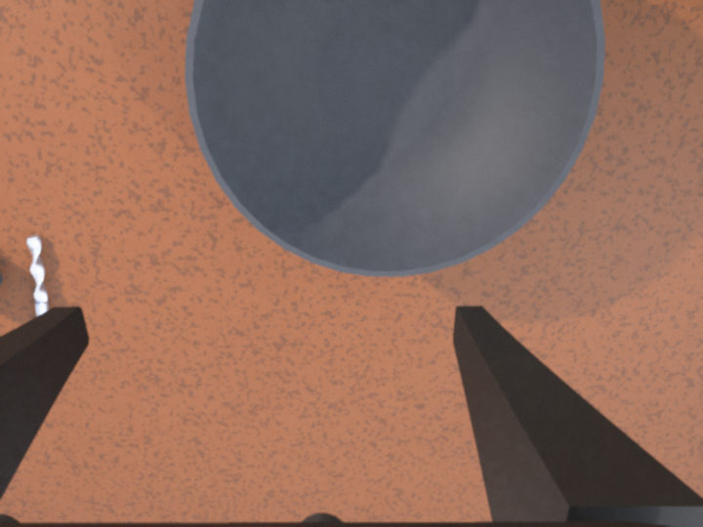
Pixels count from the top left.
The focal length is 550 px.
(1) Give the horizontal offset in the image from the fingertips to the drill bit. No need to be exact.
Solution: left by 152 mm
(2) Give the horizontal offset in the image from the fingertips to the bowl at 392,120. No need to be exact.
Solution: right by 40 mm
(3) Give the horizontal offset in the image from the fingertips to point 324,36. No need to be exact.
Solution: right by 8 mm
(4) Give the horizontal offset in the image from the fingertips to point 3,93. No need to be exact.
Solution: left by 145 mm
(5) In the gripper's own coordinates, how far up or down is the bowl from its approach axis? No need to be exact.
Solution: up by 20 mm
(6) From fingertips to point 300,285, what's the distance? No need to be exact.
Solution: about 179 mm
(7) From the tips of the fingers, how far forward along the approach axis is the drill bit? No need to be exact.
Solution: about 155 mm
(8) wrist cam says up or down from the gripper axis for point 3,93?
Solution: up
